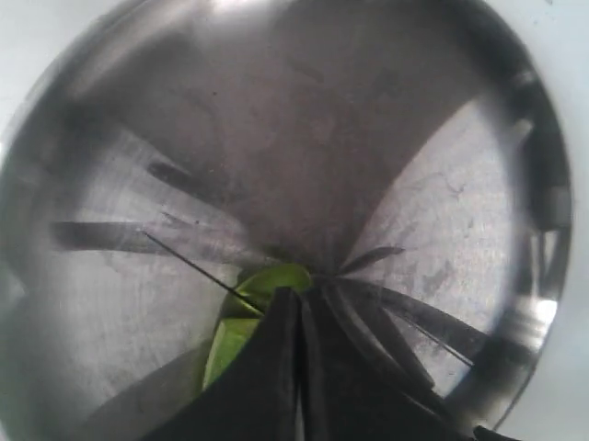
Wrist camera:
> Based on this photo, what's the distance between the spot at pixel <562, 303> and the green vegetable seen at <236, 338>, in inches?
8 inches
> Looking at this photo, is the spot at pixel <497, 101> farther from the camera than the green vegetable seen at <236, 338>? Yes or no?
yes
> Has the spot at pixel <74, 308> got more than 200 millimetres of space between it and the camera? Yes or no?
no
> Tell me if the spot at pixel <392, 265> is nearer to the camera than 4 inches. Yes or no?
no
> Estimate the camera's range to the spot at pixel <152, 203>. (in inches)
6 inches
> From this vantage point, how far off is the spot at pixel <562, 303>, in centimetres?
26 centimetres
